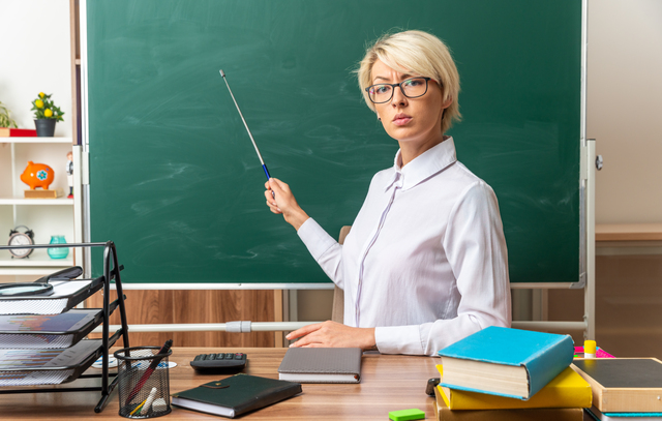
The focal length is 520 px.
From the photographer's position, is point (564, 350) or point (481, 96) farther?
point (481, 96)

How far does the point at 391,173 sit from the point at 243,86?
0.77 m

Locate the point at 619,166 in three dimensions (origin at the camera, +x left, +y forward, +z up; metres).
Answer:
(-1.53, 2.76, 0.24)

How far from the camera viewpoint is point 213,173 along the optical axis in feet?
6.83

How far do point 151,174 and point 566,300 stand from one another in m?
1.97

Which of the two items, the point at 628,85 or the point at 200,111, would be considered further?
the point at 628,85

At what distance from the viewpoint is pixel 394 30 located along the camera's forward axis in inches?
80.0

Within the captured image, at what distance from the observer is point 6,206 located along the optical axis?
3494 millimetres

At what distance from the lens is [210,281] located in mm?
2109

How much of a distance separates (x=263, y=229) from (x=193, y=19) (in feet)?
2.86

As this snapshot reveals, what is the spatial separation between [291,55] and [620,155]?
1856 mm

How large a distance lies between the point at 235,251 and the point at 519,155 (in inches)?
47.2

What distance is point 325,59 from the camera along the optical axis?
81.2 inches

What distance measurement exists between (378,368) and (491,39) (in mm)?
1468

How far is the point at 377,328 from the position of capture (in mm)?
1190

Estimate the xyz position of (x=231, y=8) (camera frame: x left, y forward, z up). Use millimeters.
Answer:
(392, 2045, 793)

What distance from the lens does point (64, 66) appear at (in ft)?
11.2

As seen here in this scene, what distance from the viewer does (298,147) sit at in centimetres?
208

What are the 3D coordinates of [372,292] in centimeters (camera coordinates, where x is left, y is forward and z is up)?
(-11, 139, -22)

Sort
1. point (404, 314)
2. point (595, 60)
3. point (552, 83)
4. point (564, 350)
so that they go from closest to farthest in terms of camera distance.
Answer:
point (564, 350)
point (404, 314)
point (552, 83)
point (595, 60)

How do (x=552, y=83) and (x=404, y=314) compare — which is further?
(x=552, y=83)

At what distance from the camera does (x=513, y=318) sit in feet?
8.48

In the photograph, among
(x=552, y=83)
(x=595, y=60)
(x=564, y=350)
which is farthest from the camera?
(x=595, y=60)
